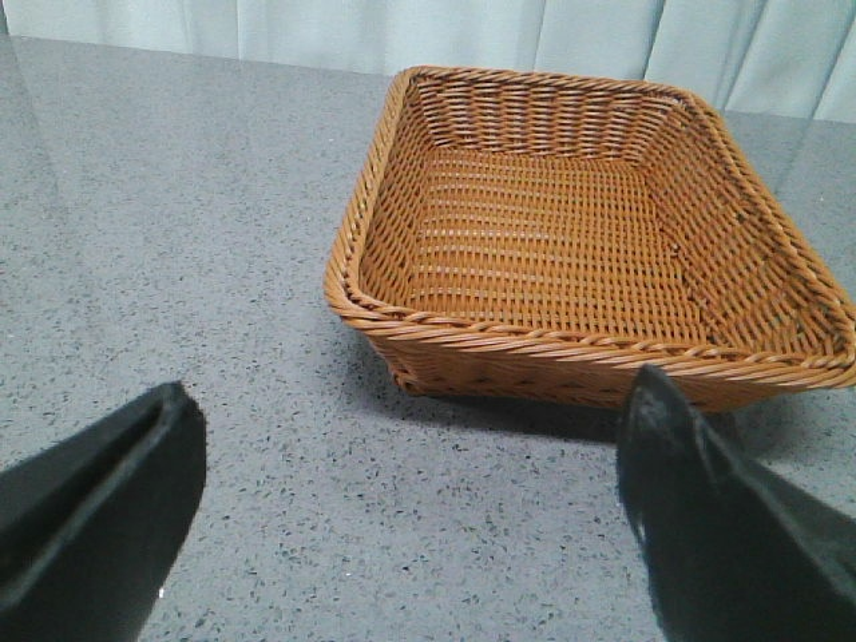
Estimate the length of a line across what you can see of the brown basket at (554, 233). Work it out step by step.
True size ~ 24.5 cm
Edge pixels: (342, 223), (816, 256)
Size in the image = sqrt((816 - 342)**2 + (256 - 223)**2) = 475 px
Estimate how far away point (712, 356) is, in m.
0.270
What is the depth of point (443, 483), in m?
0.287
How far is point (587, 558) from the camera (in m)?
0.264
